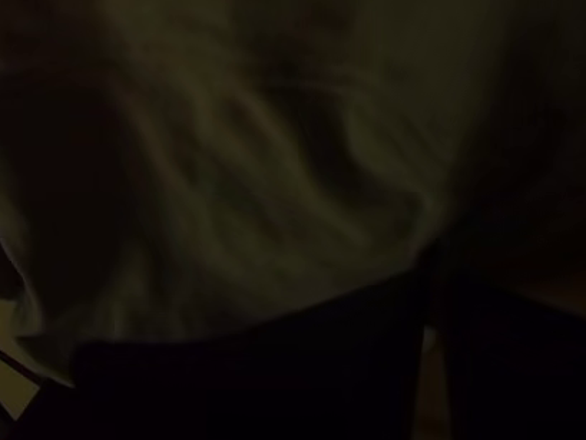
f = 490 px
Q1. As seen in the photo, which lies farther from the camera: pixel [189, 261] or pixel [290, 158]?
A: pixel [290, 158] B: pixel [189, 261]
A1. B

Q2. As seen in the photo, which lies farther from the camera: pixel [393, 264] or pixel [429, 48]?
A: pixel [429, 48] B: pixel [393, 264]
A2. B

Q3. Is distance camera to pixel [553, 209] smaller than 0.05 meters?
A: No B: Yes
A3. A

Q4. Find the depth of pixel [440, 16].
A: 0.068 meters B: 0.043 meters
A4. A

